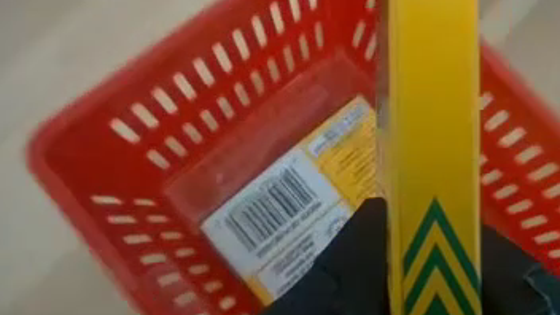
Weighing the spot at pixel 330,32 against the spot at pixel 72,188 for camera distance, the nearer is the spot at pixel 72,188.
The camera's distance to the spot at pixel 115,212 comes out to 15.0 cm.
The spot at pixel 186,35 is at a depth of 14.4 cm.
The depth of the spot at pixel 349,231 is 8.7 cm.
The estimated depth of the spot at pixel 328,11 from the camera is 17.4 cm.
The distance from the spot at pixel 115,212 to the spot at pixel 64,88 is 7.4 cm.
